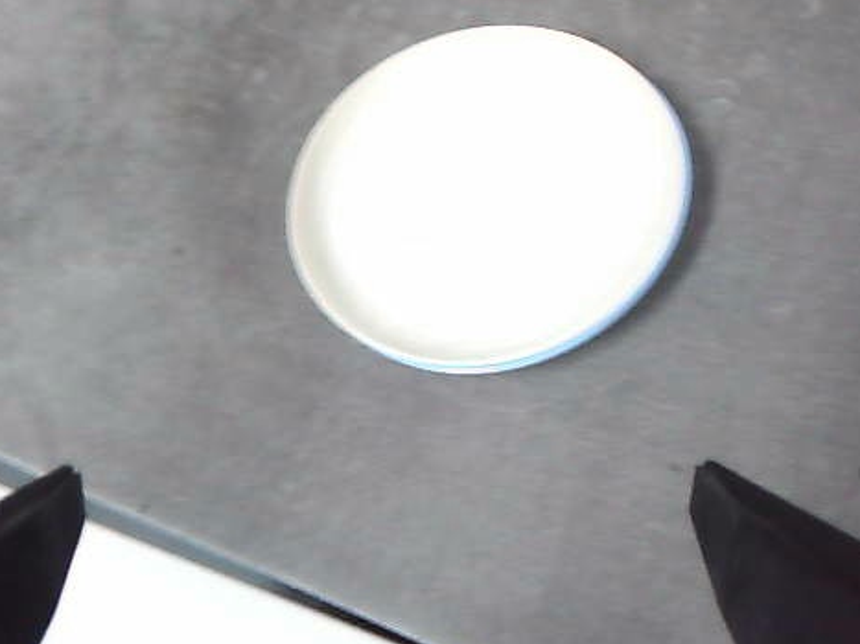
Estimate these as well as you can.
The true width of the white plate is 21.8 centimetres.
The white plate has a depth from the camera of 45.2 centimetres.
